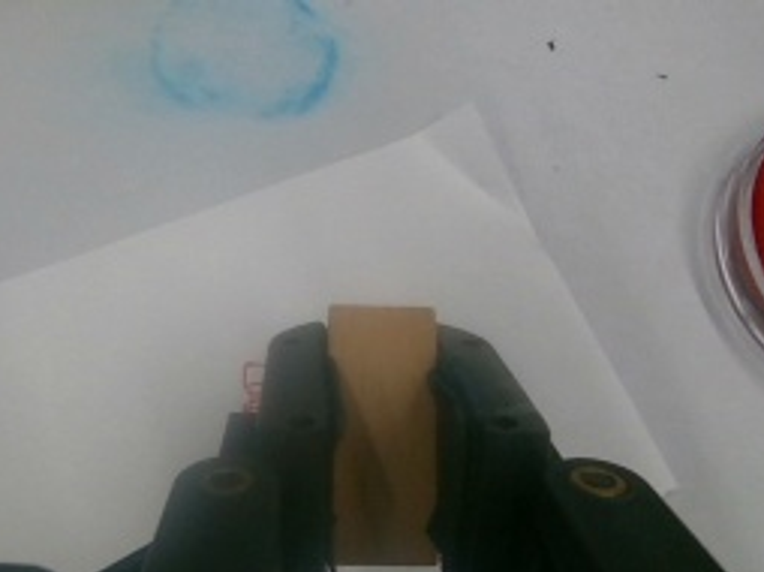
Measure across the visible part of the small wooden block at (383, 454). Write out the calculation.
Real size ~ 3.7 cm
Endpoints: (383, 308), (383, 564)
Size in the image = 564 - 308 = 256 px
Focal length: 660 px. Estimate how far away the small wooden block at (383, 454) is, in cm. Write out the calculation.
Distance = focal length * real size / size in the image = 660 * 3.7 / 256 = 9.5 cm
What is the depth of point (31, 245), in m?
0.15
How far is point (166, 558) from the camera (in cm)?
6.1
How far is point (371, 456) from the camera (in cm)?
9.4
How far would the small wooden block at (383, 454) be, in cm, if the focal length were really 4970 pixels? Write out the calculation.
Distance = focal length * real size / size in the image = 4970 * 3.7 / 256 = 71.8 cm
